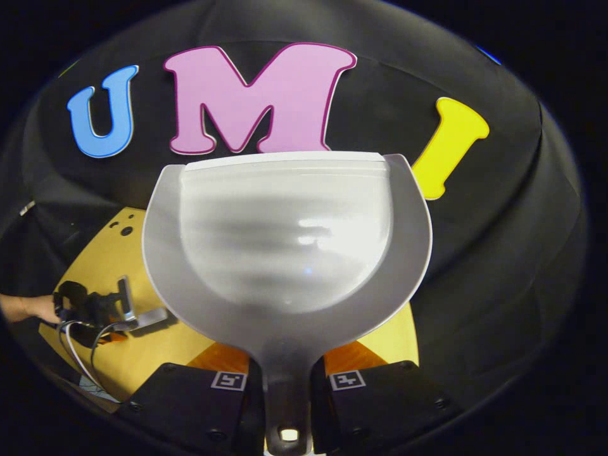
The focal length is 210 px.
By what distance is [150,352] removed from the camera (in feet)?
0.843

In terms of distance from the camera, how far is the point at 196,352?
30.2 centimetres

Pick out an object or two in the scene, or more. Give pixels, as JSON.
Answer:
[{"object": "grey dustpan", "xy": [285, 234]}]

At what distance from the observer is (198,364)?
0.067 metres

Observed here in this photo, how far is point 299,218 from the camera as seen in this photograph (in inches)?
6.26

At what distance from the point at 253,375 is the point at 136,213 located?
33.08 inches

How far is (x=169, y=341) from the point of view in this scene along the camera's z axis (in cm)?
29.9

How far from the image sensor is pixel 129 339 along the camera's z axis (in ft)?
0.843

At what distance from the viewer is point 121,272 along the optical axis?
392mm

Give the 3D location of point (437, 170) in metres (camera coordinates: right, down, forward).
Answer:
(0.294, -0.140, 0.354)

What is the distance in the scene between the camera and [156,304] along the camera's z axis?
36.2 cm

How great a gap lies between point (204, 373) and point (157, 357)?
0.407m

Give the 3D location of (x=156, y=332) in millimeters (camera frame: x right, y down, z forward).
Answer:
(-320, 265, 301)
